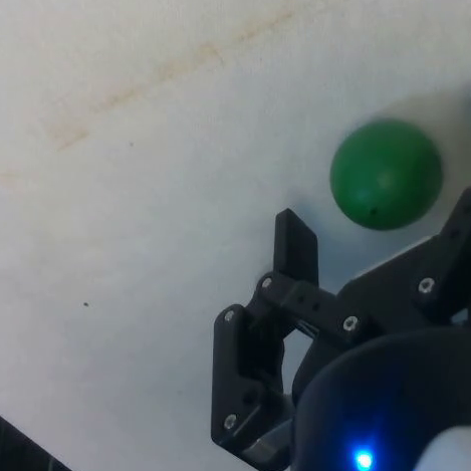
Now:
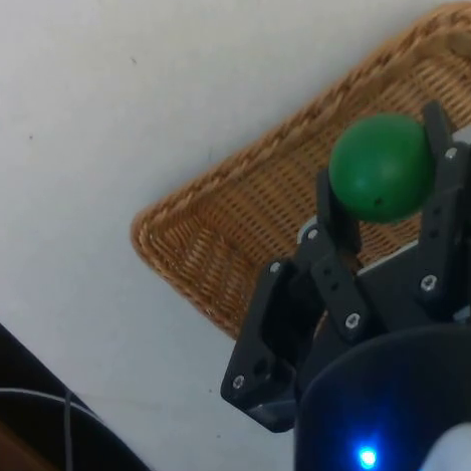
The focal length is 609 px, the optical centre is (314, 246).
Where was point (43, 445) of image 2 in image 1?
out of view
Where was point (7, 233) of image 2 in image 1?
out of view
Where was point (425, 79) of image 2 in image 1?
out of view
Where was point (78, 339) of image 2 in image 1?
out of view
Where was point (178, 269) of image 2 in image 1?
out of view
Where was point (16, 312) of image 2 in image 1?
out of view
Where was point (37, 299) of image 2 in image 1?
out of view
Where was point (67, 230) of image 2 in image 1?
out of view
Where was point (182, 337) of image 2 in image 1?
out of view
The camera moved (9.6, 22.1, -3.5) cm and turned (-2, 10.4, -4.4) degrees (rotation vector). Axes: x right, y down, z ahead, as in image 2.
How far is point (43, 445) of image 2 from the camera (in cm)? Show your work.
Same point in image 1: out of view, so can't triangulate
Depth ≈ 89.2 cm
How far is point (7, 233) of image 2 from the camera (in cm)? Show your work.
Same point in image 1: out of view, so can't triangulate
Depth ≈ 53.6 cm
